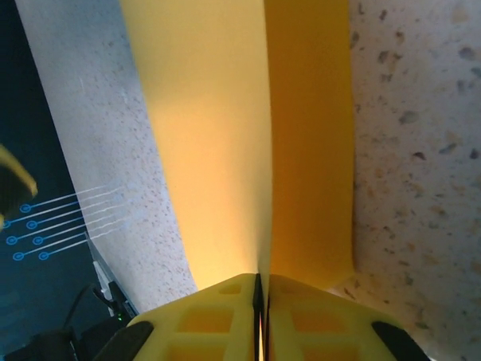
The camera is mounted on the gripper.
distance, fingertips to the paper at pixel (216,139): 2 inches.
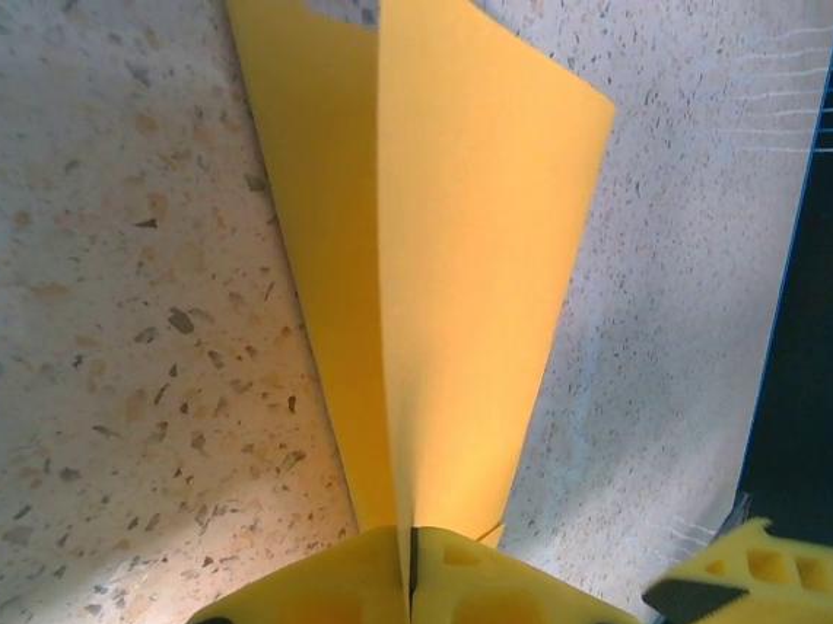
distance, fingertips to the plane at pixel (448,248): 3 inches.
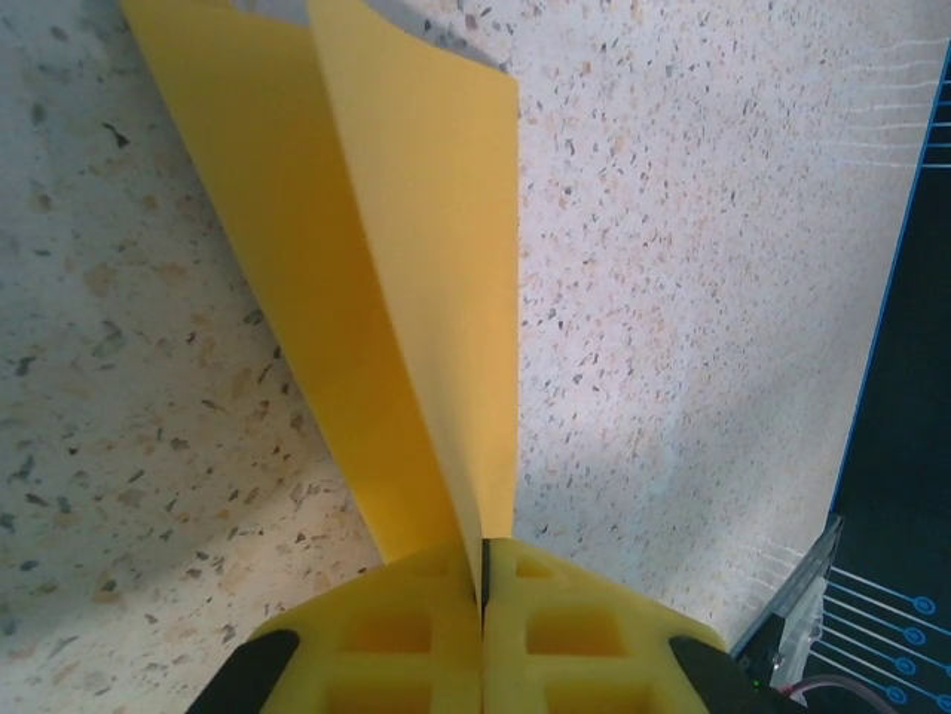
distance, fingertips to the paper sheet at pixel (394,283): 2 inches.
